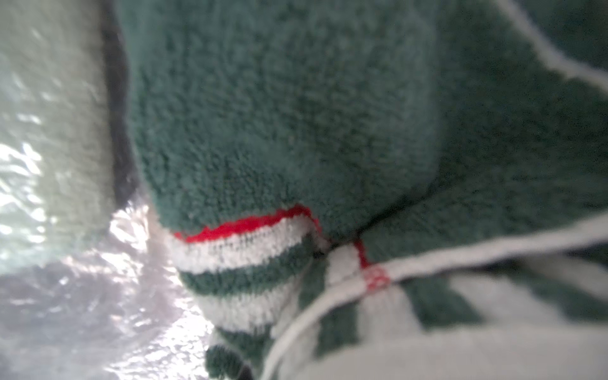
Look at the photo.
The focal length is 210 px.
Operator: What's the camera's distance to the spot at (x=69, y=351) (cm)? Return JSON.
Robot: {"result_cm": 10.0}
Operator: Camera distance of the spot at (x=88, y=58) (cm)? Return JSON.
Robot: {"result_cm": 6.1}
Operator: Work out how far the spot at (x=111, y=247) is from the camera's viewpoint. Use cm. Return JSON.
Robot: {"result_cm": 9.3}
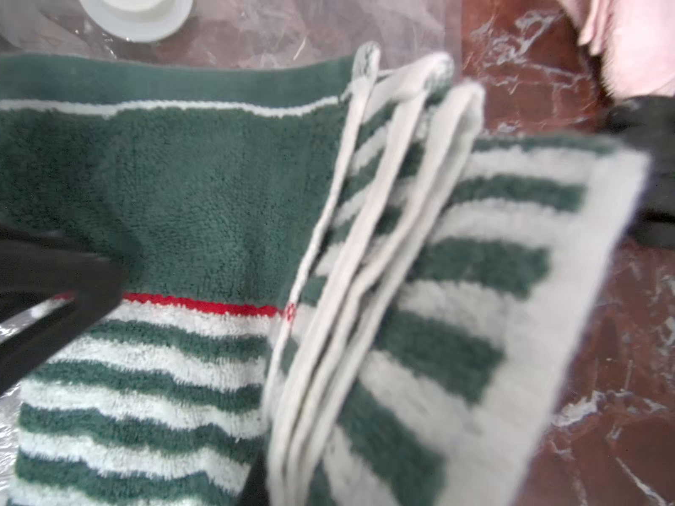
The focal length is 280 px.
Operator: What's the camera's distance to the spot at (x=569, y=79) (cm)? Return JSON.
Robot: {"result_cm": 21.4}
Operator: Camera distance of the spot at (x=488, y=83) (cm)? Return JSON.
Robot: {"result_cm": 19.6}
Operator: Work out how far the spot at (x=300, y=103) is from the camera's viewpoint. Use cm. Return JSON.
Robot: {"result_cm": 10.6}
